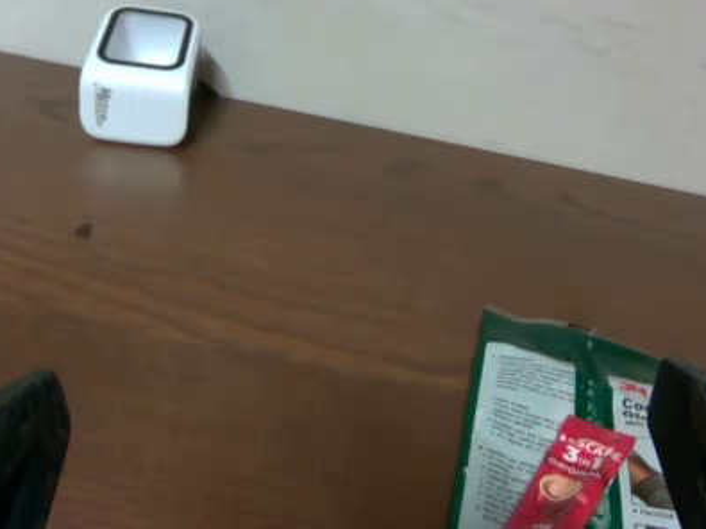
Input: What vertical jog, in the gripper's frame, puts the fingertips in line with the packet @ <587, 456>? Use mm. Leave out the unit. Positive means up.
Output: -156
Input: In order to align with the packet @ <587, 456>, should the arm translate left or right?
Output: right
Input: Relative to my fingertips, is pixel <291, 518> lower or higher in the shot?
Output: lower
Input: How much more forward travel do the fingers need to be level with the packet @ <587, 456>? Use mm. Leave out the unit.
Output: 133
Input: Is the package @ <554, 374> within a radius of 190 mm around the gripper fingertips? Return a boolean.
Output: false
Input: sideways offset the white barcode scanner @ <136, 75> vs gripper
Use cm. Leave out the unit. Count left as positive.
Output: +17
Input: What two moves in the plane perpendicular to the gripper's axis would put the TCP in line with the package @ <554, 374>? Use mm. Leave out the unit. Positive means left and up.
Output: -116, -153
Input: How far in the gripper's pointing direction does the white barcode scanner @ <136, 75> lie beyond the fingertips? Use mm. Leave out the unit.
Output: 397
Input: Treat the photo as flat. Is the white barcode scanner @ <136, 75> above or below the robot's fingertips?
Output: above
